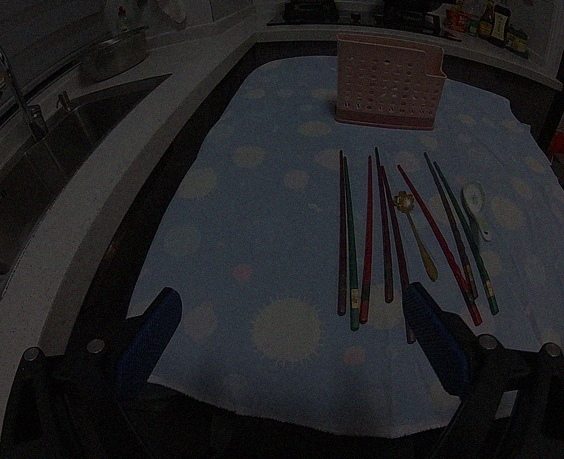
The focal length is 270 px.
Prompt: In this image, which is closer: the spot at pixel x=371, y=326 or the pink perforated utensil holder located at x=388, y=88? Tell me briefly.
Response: Looks like the spot at pixel x=371, y=326.

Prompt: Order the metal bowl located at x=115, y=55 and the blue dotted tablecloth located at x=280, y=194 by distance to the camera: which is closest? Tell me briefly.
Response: The blue dotted tablecloth is closer to the camera.

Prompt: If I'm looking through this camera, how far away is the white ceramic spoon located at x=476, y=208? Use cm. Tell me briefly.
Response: Close to 29.4cm.

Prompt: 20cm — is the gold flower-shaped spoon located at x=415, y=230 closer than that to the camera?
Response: No

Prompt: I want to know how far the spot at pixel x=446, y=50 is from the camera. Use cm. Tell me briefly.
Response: It's roughly 65.4cm from the lens.

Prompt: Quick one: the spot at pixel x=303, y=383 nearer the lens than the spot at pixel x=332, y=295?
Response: Yes

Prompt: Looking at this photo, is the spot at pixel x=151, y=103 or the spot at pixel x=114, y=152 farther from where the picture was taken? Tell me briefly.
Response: The spot at pixel x=151, y=103 is more distant.

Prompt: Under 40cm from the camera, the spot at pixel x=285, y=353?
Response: Yes

